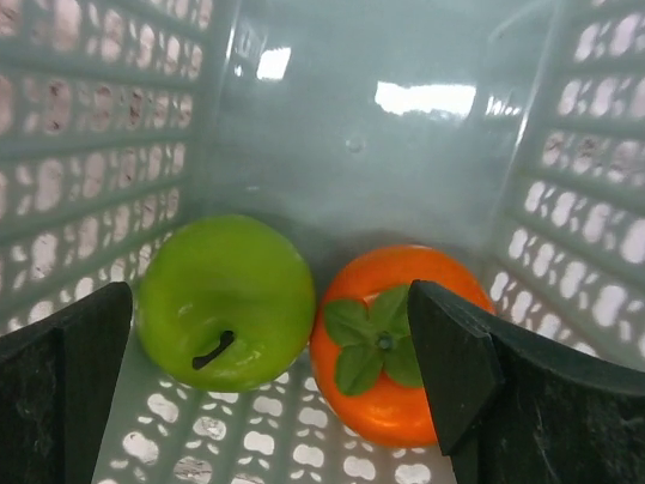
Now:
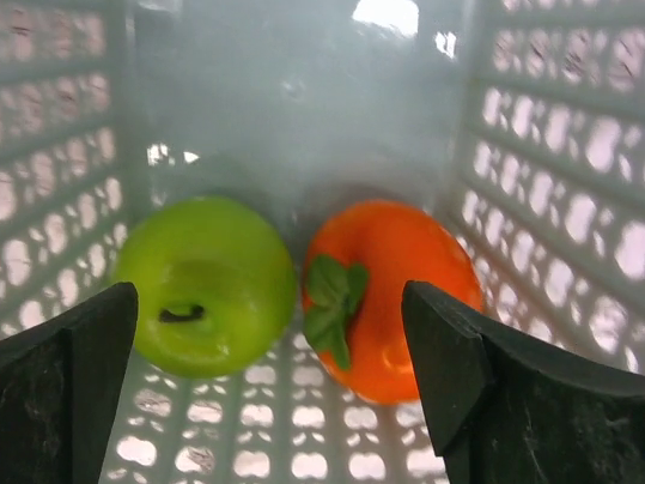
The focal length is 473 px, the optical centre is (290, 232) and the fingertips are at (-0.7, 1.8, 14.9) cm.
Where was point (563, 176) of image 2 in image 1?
[596, 263]
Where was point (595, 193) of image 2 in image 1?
[626, 283]
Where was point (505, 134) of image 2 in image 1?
[544, 217]
